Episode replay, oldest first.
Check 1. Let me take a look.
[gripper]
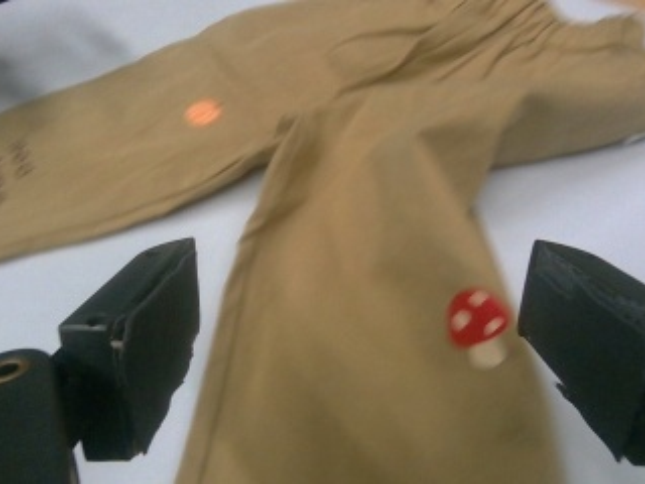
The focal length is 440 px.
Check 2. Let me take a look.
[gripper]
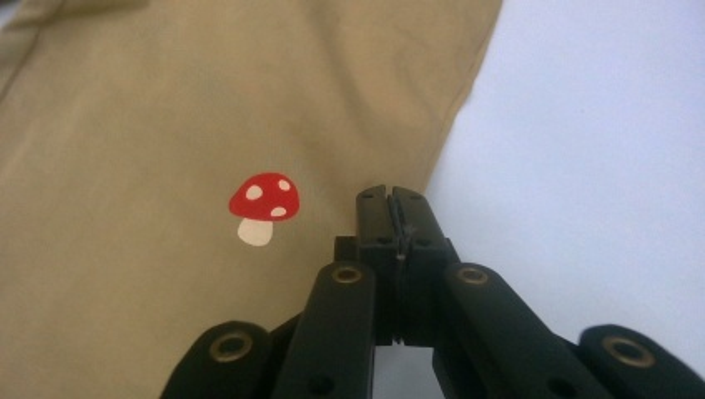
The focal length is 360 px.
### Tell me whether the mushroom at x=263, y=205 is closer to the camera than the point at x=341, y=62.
Yep.

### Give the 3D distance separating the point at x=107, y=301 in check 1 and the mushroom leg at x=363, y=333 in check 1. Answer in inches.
5.3 inches.

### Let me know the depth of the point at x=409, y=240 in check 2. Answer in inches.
3.2 inches.

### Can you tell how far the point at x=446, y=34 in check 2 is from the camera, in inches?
6.9 inches.

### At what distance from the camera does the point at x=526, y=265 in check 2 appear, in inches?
5.4 inches.

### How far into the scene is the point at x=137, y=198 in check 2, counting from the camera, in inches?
5.1 inches.

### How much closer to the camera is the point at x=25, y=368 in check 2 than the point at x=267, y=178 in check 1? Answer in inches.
5.1 inches.

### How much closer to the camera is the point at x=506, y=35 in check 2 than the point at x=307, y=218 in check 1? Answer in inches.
1.8 inches.

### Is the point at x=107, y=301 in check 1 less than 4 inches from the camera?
Yep.

